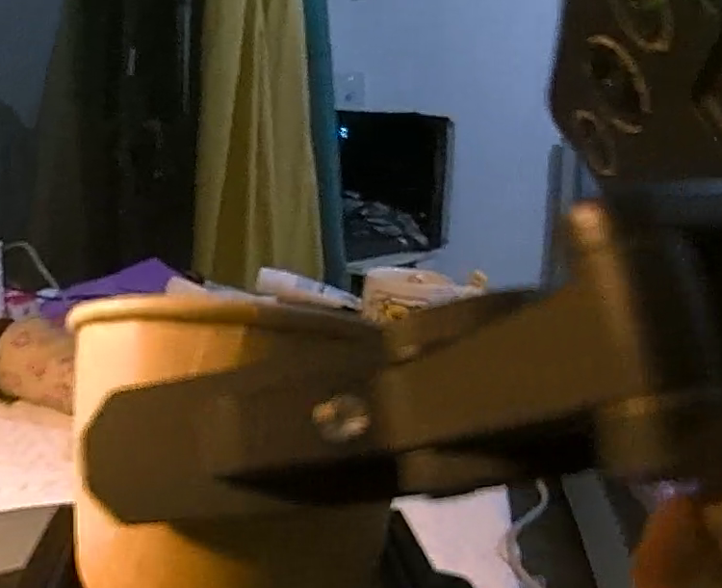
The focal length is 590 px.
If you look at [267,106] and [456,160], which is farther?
[456,160]

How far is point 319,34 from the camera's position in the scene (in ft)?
4.389

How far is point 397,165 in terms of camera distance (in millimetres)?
2091

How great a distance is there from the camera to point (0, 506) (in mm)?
286

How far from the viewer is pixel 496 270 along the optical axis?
238.3 centimetres

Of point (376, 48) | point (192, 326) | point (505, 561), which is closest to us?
point (192, 326)

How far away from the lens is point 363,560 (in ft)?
0.306

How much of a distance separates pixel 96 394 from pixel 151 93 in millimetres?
1224

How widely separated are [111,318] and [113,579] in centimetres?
4.2

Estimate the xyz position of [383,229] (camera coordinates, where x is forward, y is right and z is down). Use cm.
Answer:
(197.0, 7.9, -21.2)

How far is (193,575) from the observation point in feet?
0.256

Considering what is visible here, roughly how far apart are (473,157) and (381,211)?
0.571 metres

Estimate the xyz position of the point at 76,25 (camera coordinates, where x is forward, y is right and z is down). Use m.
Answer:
(1.011, -0.532, -0.566)

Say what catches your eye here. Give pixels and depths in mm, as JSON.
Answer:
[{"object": "cup", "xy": [228, 551], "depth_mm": 79}]

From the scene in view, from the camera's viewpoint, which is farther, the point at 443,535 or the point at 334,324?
the point at 443,535

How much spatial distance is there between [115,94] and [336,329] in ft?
3.990

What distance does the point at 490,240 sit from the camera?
2.367 meters

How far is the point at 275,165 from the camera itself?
4.243 feet
